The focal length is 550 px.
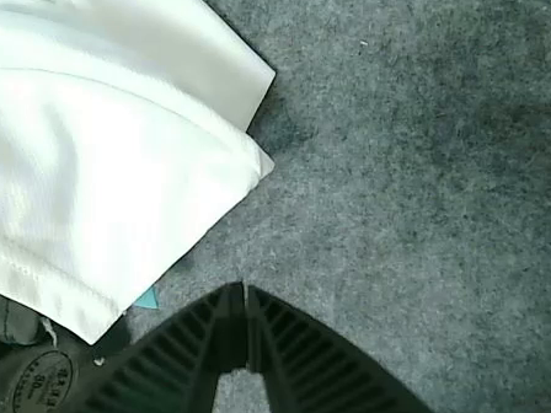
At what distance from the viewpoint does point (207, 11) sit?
0.248m

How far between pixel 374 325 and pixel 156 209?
0.110 meters

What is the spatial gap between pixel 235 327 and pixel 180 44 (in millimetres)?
161

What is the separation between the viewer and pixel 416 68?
24.5 cm

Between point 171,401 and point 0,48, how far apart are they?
15.4cm

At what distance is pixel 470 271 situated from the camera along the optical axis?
0.792 feet

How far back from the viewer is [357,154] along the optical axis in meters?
0.249

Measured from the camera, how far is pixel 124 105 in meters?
0.198

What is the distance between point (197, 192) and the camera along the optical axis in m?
0.205

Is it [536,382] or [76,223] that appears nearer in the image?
[76,223]

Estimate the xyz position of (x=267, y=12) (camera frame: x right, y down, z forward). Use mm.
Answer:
(-4, -89, 255)

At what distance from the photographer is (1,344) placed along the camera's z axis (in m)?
0.231

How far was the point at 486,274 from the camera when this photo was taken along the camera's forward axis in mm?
241

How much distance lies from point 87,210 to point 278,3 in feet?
0.418

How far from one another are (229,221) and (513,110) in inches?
5.29

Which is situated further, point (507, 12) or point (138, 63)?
point (507, 12)

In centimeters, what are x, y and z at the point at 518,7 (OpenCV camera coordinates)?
(10.4, -8.5, 23.8)

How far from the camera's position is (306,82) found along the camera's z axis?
25.2cm

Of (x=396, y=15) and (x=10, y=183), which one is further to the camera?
(x=396, y=15)

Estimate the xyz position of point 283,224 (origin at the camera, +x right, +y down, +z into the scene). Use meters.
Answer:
(0.004, 0.008, 0.254)

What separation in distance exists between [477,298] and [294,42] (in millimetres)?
140
